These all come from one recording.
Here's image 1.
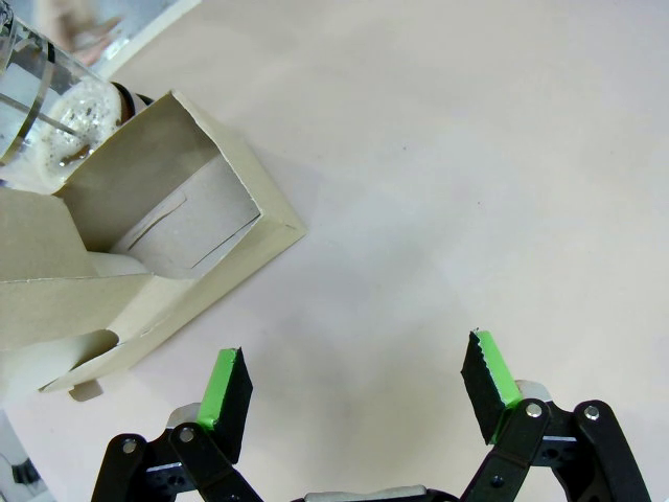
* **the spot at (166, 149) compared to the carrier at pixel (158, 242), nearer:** The spot at (166, 149)
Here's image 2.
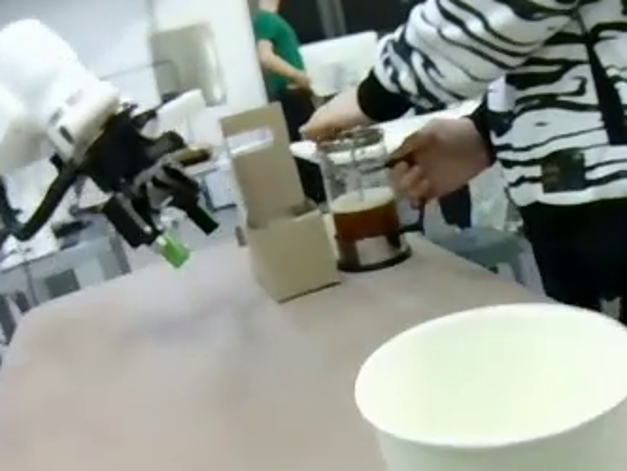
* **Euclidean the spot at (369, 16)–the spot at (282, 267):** 651 cm
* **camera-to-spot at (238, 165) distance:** 84 cm
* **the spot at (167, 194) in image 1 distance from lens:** 26 cm
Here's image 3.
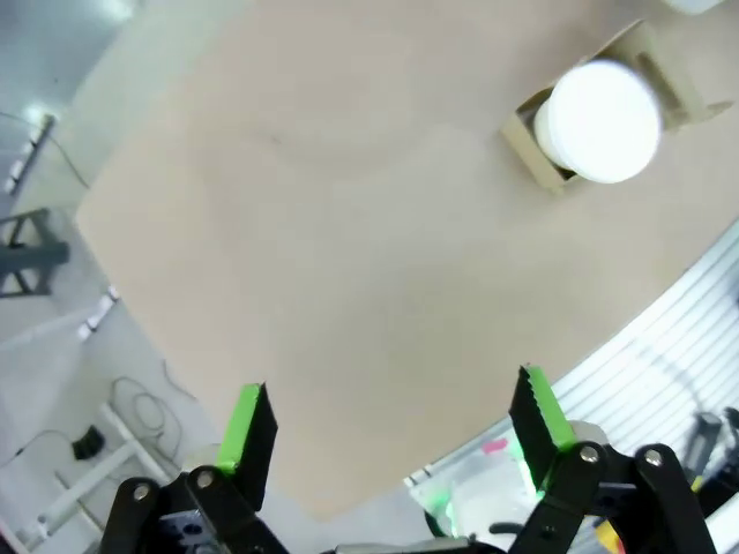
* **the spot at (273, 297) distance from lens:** 51 cm
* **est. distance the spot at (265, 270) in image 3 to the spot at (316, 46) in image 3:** 28 cm
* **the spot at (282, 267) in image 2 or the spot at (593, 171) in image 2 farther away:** The spot at (282, 267) in image 2
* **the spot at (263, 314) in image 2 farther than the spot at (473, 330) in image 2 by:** 55 cm
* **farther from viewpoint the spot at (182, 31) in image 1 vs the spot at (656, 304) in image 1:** The spot at (182, 31) in image 1
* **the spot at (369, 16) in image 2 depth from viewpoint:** 688 cm
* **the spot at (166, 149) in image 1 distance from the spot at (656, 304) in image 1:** 36 cm
